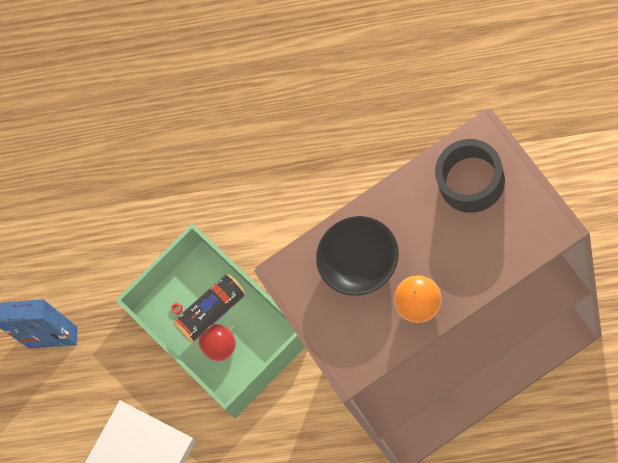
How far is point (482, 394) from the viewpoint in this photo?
2.800 metres

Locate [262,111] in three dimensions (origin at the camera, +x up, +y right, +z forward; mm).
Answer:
(302, -118, 4021)

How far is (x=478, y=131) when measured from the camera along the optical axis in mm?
2372

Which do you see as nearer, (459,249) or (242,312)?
(459,249)

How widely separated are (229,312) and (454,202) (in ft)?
2.498

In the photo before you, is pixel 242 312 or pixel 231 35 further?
pixel 231 35

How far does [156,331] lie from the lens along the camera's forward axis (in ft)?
9.743

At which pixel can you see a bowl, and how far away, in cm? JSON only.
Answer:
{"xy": [357, 256], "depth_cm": 234.2}

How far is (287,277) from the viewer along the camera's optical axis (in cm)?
235.8

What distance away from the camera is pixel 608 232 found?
2860mm

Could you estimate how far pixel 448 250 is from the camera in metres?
2.321

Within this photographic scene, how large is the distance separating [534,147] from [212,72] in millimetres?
1342

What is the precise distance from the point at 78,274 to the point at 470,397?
31.03 inches

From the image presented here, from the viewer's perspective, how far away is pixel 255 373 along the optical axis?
2.828 meters

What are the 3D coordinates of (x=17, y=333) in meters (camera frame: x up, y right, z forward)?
(-0.185, -0.529, 2.912)

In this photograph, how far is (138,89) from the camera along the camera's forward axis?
411.2 centimetres

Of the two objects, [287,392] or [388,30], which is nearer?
[287,392]

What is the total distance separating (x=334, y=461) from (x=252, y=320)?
306mm
